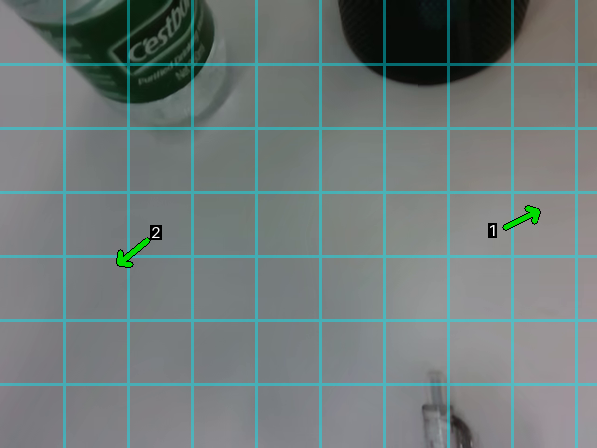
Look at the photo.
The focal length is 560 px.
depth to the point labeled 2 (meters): 0.24
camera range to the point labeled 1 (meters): 0.22
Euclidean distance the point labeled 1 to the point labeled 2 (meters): 0.17
